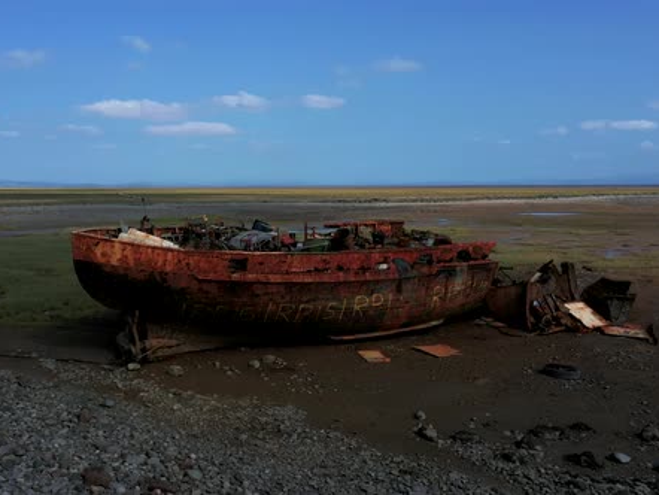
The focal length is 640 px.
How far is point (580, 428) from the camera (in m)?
6.44
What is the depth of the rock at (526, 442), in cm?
601.2
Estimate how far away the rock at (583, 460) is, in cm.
569.9
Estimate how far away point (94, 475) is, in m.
4.80
